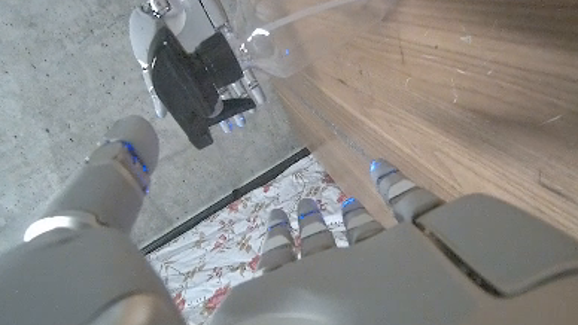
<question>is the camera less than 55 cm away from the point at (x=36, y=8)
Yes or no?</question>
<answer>no</answer>
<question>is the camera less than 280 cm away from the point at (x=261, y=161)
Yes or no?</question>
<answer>yes</answer>
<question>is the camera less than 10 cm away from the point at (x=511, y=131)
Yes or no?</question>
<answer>no</answer>
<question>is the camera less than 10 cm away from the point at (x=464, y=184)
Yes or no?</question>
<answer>no</answer>
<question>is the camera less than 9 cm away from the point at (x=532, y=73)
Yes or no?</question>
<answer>no</answer>
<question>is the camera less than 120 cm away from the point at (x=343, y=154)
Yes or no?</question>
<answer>yes</answer>
